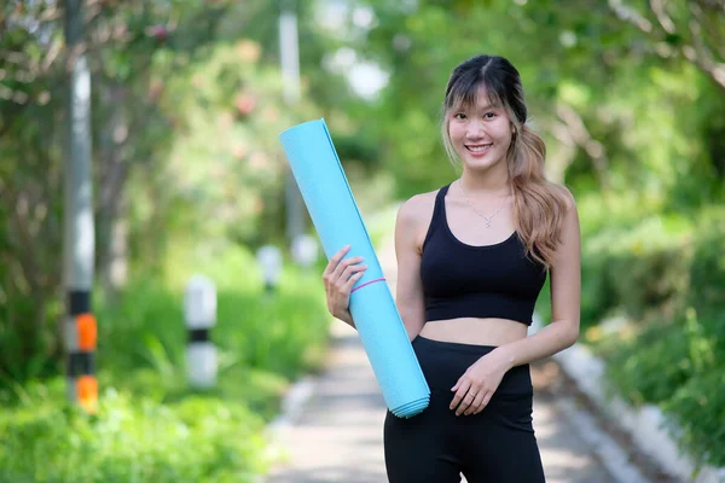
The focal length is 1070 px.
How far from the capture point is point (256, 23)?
19.2m

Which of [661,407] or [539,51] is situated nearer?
[661,407]

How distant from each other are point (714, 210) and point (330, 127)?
26.0 meters

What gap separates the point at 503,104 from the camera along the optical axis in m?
2.86

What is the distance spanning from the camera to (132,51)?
24.9 ft

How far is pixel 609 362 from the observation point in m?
8.30

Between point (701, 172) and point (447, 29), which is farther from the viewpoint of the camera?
point (447, 29)

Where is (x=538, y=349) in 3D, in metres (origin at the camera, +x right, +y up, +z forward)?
(0.46, -0.29, 2.81)

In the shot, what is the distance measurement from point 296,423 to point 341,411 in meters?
0.61

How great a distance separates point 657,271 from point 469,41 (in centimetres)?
665

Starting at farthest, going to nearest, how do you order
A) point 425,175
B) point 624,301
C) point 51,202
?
point 425,175
point 624,301
point 51,202

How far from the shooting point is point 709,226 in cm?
843

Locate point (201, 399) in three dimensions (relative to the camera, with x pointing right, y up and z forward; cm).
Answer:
(-121, -118, 797)

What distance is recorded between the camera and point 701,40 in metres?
7.23

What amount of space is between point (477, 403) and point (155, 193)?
43.0 ft

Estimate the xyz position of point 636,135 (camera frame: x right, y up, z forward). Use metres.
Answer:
(4.85, 1.87, 18.89)

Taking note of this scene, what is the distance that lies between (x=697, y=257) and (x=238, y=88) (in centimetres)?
896

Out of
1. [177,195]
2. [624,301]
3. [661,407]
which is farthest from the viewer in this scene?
[177,195]

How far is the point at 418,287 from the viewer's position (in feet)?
9.83

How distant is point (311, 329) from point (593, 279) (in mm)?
3376

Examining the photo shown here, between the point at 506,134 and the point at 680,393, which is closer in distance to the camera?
the point at 506,134

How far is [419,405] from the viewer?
9.03ft

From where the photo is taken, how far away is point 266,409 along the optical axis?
8.54 m
